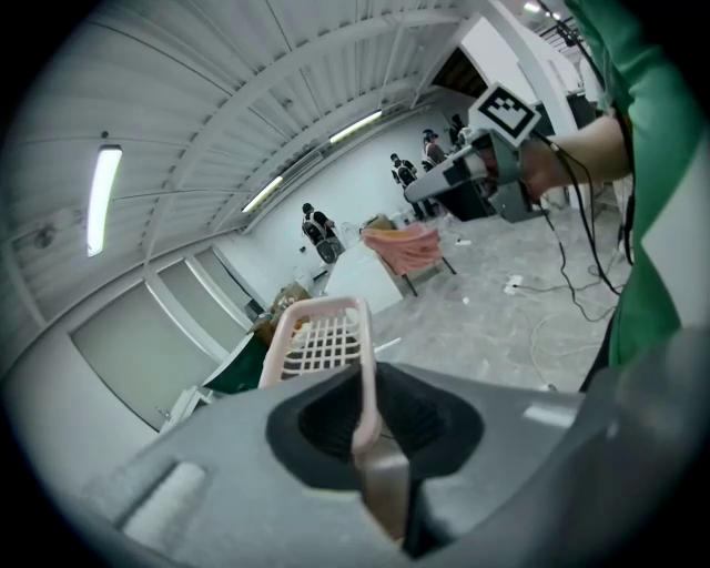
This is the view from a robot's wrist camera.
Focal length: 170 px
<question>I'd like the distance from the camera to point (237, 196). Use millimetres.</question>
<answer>2838</answer>
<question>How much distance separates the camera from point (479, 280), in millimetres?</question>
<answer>1471</answer>
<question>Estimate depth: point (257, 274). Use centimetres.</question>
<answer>426.6</answer>
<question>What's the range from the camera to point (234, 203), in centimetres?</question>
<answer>288.6</answer>
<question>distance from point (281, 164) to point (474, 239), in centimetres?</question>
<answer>410.2</answer>
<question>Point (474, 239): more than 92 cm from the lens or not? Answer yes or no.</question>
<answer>yes</answer>
